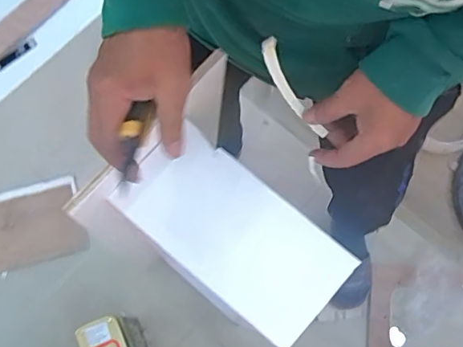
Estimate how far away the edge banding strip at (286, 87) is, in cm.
44.7
